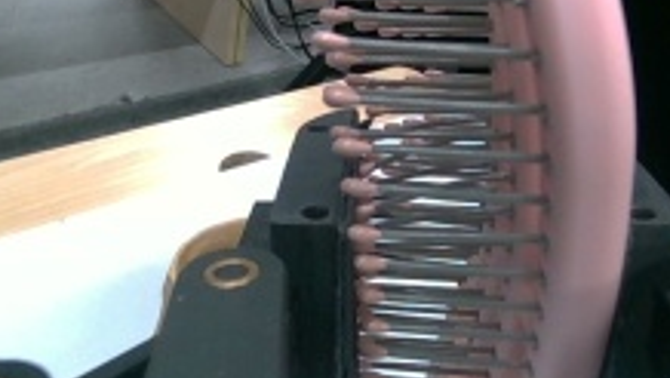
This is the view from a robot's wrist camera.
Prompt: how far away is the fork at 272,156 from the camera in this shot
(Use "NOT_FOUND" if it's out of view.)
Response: NOT_FOUND

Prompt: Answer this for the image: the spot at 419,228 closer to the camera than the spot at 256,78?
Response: yes

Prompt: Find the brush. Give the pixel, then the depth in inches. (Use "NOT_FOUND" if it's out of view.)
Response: 563,69, 2.6 inches

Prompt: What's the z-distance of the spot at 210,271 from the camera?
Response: 3.0 inches

